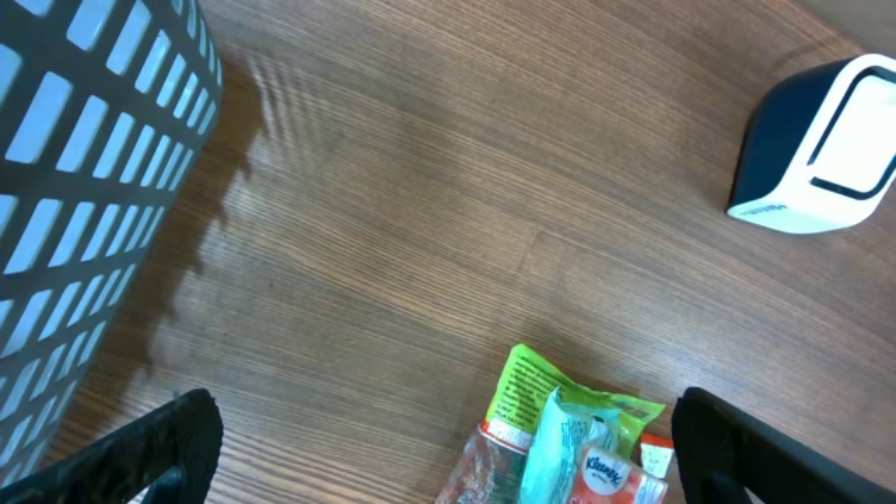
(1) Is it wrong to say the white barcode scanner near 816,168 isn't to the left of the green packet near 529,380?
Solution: No
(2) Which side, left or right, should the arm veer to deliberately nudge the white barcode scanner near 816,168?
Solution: Right
